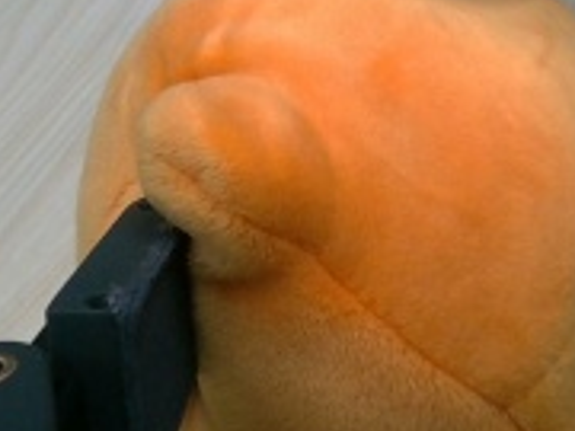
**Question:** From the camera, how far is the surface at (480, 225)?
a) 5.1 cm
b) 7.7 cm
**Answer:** b) 7.7 cm

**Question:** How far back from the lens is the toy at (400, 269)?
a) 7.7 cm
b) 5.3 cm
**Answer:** a) 7.7 cm

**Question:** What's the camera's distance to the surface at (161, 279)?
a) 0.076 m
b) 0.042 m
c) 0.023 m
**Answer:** a) 0.076 m

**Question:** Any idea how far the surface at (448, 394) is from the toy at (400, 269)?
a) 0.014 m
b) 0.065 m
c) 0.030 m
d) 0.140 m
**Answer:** a) 0.014 m

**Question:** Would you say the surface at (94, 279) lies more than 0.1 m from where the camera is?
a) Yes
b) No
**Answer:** b) No

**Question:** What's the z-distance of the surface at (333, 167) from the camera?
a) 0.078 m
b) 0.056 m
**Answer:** a) 0.078 m

